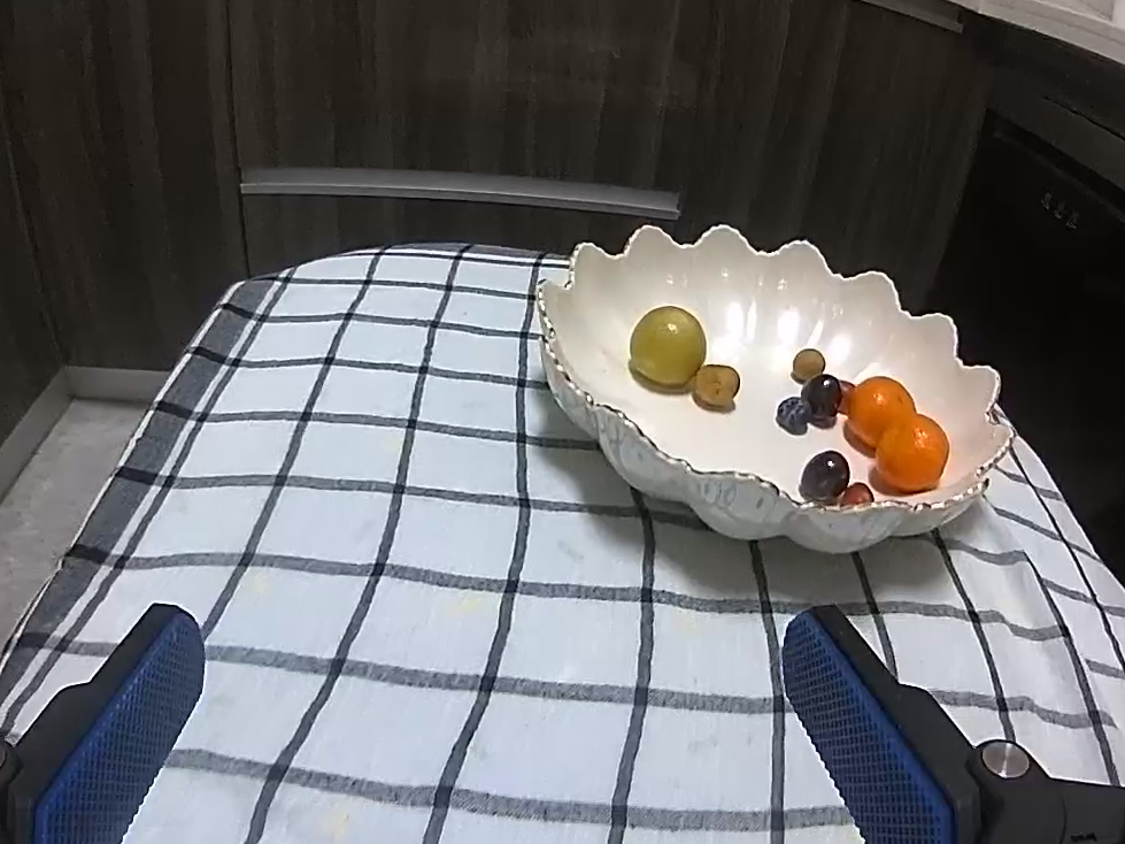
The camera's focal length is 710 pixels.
Query: Suppose someone pokes the white scalloped bowl at pixel (765,305) so it slides left in the picture; does it go toward the centre or away from the centre of the frame?
Result: toward the centre
Query: To centre the white scalloped bowl at pixel (765,305) in the shot, which way should the camera pan, left or right?
Result: right
